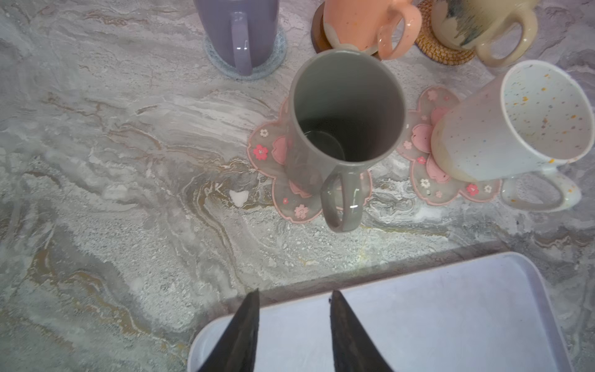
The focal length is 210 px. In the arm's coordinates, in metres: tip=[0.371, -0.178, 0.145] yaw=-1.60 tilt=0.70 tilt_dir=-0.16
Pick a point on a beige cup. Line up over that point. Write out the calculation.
Beige cup: at (476, 19)
Spot straight below the gripper: (279, 264)
Offset right in the picture ~ 0.220 m
Offset up in the picture ~ 0.252 m
Picture right, in the arm's axes = (cos(yaw), sin(yaw)) = (cos(-1.60), sin(-1.60)) = (-0.029, -1.000)
Picture up, in the arm's axes = (-sin(yaw), cos(yaw)) = (1.000, -0.029)
Move = offset right * picture right + offset up * picture up = 0.220 * (-0.029, -1.000) + 0.252 * (1.000, -0.029) = (0.246, -0.227) m
Goal = tip + move = (0.371, -0.178) + (0.246, -0.227) = (0.617, -0.405) m
Length of the move = sqrt(0.246**2 + (-0.227)**2) = 0.335 m
Already lined up (within 0.02 m)? 0.335 >= 0.02, so no
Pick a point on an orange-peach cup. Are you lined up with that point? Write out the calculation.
Orange-peach cup: at (357, 22)
Spot straight below the gripper: (279, 264)
Offset right in the picture ~ 0.076 m
Offset up in the picture ~ 0.232 m
Picture right, in the arm's axes = (cos(yaw), sin(yaw)) = (cos(-1.60), sin(-1.60)) = (-0.029, -1.000)
Picture up, in the arm's axes = (-sin(yaw), cos(yaw)) = (1.000, -0.029)
Move = offset right * picture right + offset up * picture up = 0.076 * (-0.029, -1.000) + 0.232 * (1.000, -0.029) = (0.230, -0.083) m
Goal = tip + move = (0.371, -0.178) + (0.230, -0.083) = (0.601, -0.261) m
Length of the move = sqrt(0.230**2 + (-0.083)**2) = 0.245 m
Lined up (within 0.02 m)? 0.245 >= 0.02, so no
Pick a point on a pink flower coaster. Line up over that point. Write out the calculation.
Pink flower coaster: at (267, 148)
Spot straight below the gripper: (279, 264)
Offset right in the picture ~ -0.016 m
Offset up in the picture ~ 0.122 m
Picture right, in the arm's axes = (cos(yaw), sin(yaw)) = (cos(-1.60), sin(-1.60)) = (-0.029, -1.000)
Picture up, in the arm's axes = (-sin(yaw), cos(yaw)) = (1.000, -0.029)
Move = offset right * picture right + offset up * picture up = -0.016 * (-0.029, -1.000) + 0.122 * (1.000, -0.029) = (0.122, 0.012) m
Goal = tip + move = (0.371, -0.178) + (0.122, 0.012) = (0.493, -0.166) m
Length of the move = sqrt(0.122**2 + 0.012**2) = 0.123 m
Already lined up (within 0.02 m)? 0.123 >= 0.02, so no
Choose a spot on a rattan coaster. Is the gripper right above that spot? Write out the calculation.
Rattan coaster: at (431, 48)
Spot straight below the gripper: (279, 264)
Offset right in the picture ~ 0.212 m
Offset up in the picture ~ 0.269 m
Picture right, in the arm's axes = (cos(yaw), sin(yaw)) = (cos(-1.60), sin(-1.60)) = (-0.029, -1.000)
Picture up, in the arm's axes = (-sin(yaw), cos(yaw)) = (1.000, -0.029)
Move = offset right * picture right + offset up * picture up = 0.212 * (-0.029, -1.000) + 0.269 * (1.000, -0.029) = (0.263, -0.220) m
Goal = tip + move = (0.371, -0.178) + (0.263, -0.220) = (0.634, -0.398) m
Length of the move = sqrt(0.263**2 + (-0.220)**2) = 0.343 m
Lined up (within 0.02 m)? 0.343 >= 0.02, so no
